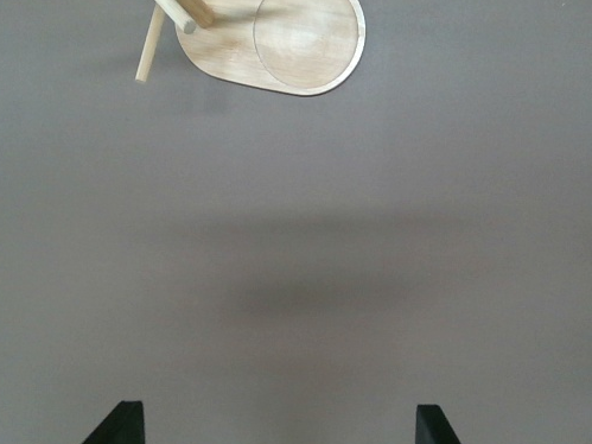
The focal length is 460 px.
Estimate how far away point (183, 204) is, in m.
0.58
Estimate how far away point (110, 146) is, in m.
0.56
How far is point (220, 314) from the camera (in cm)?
61.7
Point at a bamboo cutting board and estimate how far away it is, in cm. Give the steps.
Location: (287, 33)
Opposite edges: (215, 16), (364, 41)
Size in the image = √((364 - 215)² + (41 - 16)²) = 151 px
Real size ≈ 17.1 cm
Distance = focal length · real size / size in the image = 460 · 17.1 / 151 = 52.1 cm
